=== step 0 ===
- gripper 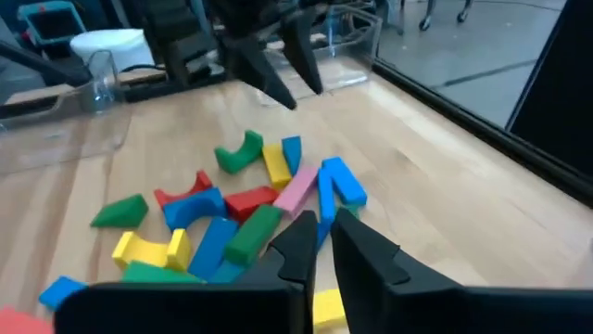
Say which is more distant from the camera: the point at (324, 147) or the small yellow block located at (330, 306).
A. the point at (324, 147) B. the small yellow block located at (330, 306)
A
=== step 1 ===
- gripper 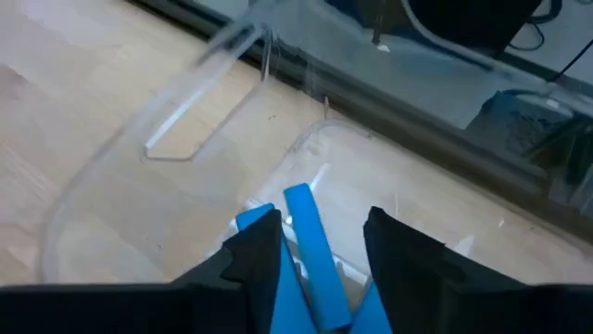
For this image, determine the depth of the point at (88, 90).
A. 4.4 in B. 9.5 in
B
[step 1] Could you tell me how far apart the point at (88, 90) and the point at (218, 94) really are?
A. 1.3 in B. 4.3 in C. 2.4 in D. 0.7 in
B
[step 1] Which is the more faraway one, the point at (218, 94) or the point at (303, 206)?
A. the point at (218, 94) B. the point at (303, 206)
A
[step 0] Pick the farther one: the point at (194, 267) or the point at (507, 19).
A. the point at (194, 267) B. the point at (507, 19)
B
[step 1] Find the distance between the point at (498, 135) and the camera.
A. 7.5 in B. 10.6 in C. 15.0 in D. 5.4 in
A
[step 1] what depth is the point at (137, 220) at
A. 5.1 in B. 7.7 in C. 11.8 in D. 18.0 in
B
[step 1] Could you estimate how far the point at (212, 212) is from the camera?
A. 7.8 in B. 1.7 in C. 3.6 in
A
